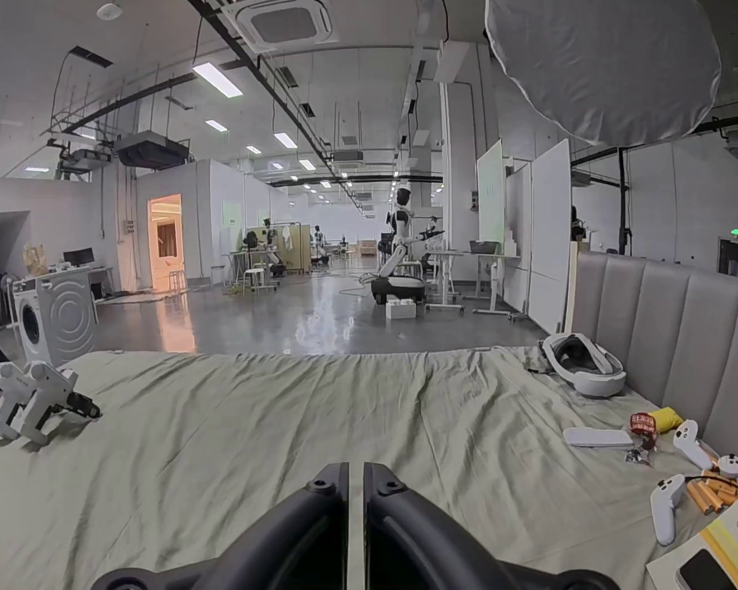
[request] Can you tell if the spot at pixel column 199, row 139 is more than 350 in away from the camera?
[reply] no
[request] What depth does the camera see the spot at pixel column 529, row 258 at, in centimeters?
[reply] 323.4 cm
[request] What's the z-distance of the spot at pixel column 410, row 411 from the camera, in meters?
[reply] 0.640 m
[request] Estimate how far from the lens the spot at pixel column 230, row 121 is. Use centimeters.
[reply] 619.7 cm
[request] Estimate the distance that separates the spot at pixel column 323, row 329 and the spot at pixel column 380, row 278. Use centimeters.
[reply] 124.2 cm
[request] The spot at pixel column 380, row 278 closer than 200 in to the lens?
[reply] yes
